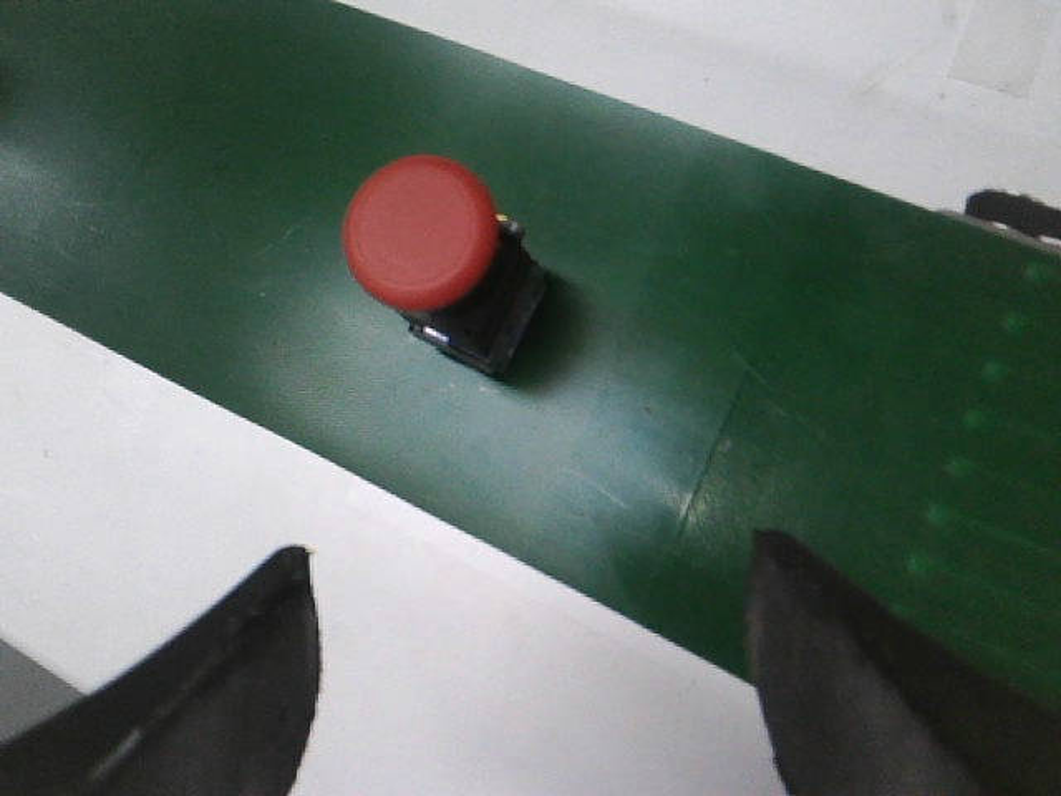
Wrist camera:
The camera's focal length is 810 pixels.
> I need the width of the red button at pixel <421, 216>. Measure in metres.
About 0.036m
> How far into the scene is the red button at pixel <421, 216>, counting from the camera (metres)?
About 0.186m
